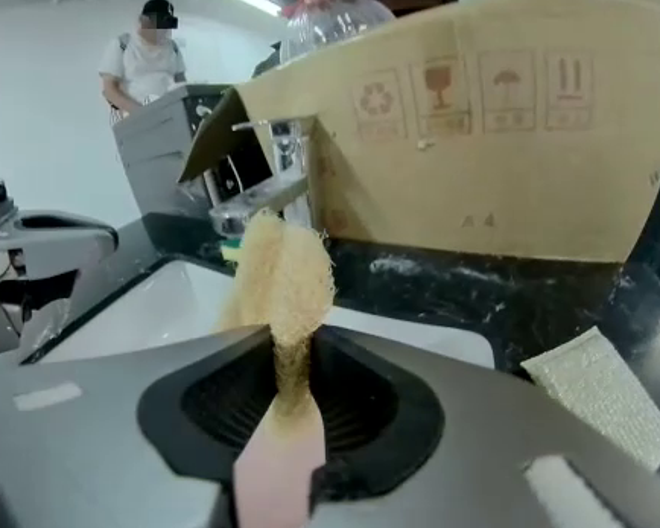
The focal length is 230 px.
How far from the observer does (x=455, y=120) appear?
0.17 m

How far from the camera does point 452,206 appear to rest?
240 millimetres

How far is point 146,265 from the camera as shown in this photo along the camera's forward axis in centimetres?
29.7

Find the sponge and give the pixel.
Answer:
[280,268]

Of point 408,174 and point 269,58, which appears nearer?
point 408,174

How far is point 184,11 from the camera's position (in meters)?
1.28

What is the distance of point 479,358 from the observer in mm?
190

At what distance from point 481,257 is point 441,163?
0.13 meters

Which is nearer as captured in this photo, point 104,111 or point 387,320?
point 387,320

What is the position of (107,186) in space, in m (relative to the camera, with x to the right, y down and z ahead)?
(-1.911, -0.578, 1.353)

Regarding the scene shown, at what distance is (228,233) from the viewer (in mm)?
156

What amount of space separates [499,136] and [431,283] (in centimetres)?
16.0

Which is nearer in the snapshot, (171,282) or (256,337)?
(256,337)

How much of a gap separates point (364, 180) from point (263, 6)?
3606 mm

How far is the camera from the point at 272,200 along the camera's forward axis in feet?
0.58

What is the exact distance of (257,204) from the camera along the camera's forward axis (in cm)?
16.4

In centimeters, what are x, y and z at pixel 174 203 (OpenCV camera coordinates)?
(-50.8, -18.2, 62.7)

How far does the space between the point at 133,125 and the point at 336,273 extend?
31.90 inches
